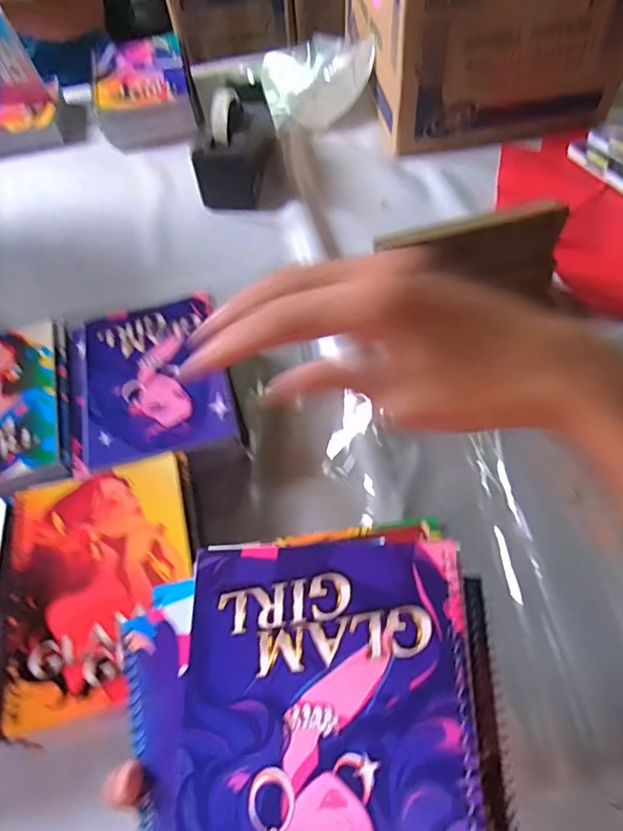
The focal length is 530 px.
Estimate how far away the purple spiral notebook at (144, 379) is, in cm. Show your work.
Edges: (72, 444), (237, 403)
True size ≈ 18.1 cm
Size in pixels = √((237 - 72)² + (444 - 403)²) = 170 px
Distance = focal length × true size / size in pixels = 530 × 18.1 / 170 = 56.4 cm
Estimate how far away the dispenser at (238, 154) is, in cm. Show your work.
Edges: (255, 81), (220, 210)
True size ≈ 19.8 cm
Size in pixels = √((255 - 220)² + (210 - 81)²) = 134 px
Distance = focal length × true size / size in pixels = 530 × 19.8 / 134 = 78.3 cm
